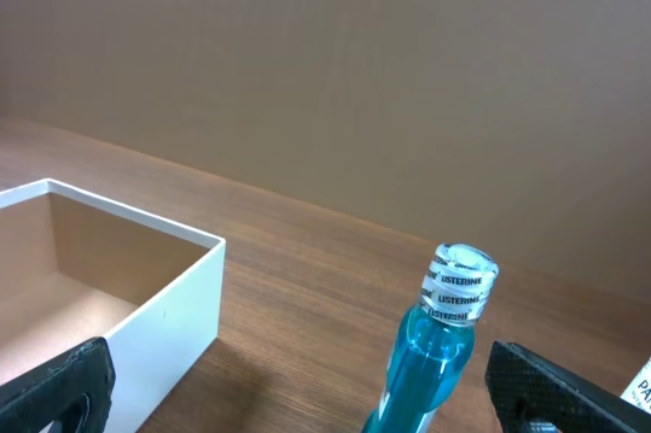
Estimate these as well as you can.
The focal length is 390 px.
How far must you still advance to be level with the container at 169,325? About 0.131 m
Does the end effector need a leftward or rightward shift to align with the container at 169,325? Left
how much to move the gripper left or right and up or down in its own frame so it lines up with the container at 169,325 Left 0.093 m, down 0.102 m
